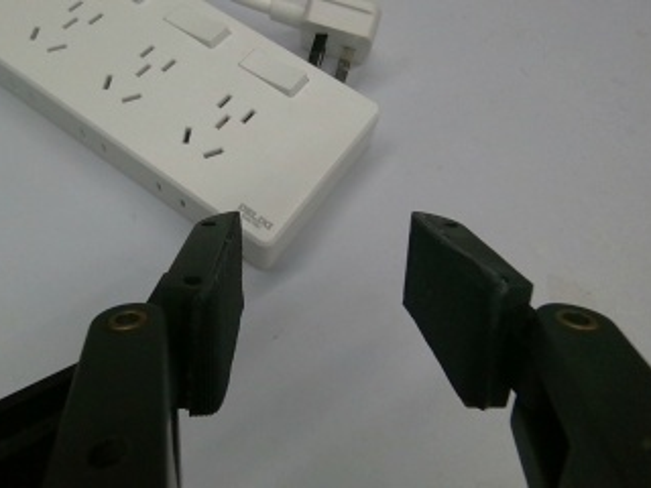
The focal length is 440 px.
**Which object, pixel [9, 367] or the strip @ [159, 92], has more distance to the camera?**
the strip @ [159, 92]

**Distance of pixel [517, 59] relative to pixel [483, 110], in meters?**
0.046 m

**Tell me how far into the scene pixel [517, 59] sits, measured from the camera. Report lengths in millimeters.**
251 mm

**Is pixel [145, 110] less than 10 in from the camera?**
yes

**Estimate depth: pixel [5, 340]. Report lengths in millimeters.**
156 mm

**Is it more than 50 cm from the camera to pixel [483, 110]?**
no

